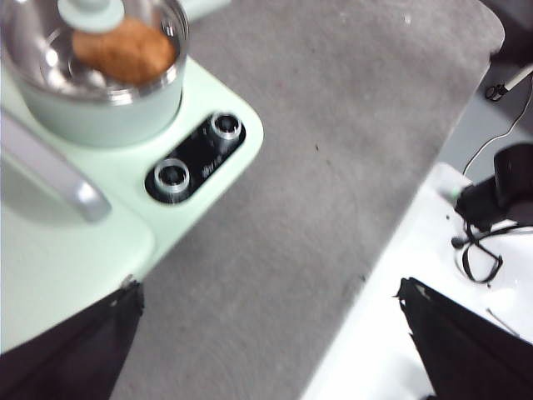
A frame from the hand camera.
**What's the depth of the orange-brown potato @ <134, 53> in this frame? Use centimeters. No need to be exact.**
33 centimeters

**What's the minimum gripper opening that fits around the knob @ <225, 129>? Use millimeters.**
33 millimeters

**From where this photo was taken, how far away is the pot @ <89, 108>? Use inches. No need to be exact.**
12 inches

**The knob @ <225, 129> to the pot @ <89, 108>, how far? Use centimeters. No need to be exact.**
14 centimeters

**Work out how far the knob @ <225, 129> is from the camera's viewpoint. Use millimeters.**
404 millimeters

